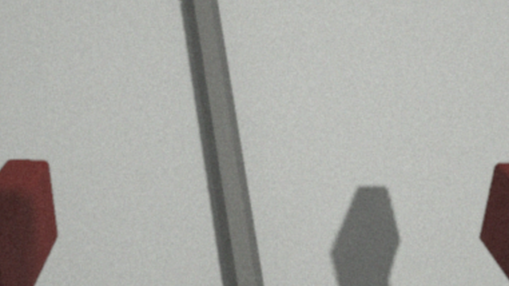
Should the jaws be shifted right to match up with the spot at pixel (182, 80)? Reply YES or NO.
NO.
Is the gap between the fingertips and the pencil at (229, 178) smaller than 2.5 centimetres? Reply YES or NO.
NO.
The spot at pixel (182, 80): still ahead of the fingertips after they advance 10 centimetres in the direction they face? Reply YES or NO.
NO.
